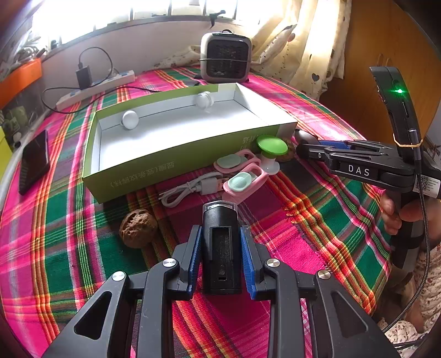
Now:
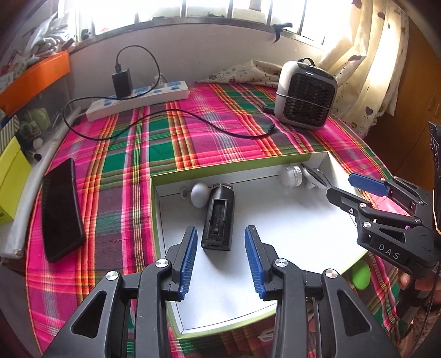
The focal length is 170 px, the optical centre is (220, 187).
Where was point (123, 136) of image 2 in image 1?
[84, 110]
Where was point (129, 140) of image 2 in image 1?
[88, 110]
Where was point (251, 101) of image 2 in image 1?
[186, 75]
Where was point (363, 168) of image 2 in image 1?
[291, 103]
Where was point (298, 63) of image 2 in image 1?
[213, 33]
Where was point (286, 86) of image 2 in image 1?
[205, 52]
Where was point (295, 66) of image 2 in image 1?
[210, 35]
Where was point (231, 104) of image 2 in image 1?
[168, 78]
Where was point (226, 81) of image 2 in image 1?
[168, 66]
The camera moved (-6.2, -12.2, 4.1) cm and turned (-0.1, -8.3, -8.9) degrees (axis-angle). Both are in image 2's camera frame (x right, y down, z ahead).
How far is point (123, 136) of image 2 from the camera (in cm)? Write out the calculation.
Same point in image 1: (84, 110)
Lens distortion: too large to triangulate
Depth ~ 25.0 cm
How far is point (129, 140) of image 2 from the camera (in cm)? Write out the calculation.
Same point in image 1: (88, 110)
Lens distortion: too large to triangulate
Depth ~ 24.4 cm
